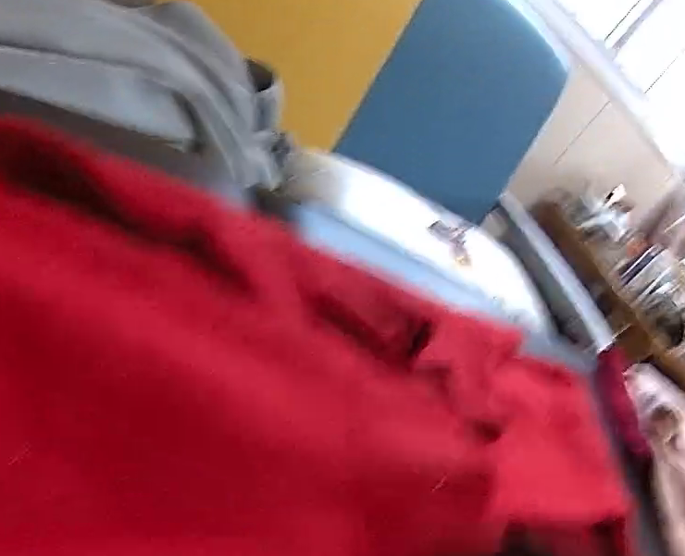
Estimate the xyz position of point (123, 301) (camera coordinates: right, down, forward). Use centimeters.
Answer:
(-8.3, 0.7, 20.6)

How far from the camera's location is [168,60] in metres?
0.668

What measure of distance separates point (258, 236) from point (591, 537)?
0.277 meters

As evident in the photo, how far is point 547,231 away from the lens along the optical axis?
1.541 m

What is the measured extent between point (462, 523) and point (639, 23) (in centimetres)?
159.4

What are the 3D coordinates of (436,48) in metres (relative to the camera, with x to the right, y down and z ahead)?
(0.175, -0.421, 0.964)

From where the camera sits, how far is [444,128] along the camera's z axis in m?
1.041

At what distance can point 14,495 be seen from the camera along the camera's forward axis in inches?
5.42

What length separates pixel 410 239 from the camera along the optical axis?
0.824m

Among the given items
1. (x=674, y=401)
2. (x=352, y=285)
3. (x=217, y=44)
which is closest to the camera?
(x=352, y=285)

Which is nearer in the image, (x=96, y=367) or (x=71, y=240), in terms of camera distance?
(x=96, y=367)

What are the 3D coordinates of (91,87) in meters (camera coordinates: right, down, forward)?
(-0.266, -0.229, 0.572)

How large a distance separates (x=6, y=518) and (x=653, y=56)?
5.817ft

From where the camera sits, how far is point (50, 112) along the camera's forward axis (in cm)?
37.6

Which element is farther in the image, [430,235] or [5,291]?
[430,235]

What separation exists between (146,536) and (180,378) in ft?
0.190

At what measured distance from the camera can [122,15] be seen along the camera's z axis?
26.43 inches

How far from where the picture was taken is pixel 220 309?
236mm

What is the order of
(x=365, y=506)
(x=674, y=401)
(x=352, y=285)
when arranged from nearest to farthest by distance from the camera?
(x=365, y=506), (x=352, y=285), (x=674, y=401)

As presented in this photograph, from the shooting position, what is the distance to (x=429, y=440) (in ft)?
0.844

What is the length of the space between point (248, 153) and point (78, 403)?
629 mm

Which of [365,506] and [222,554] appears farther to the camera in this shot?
[365,506]

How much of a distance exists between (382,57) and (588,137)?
790 millimetres
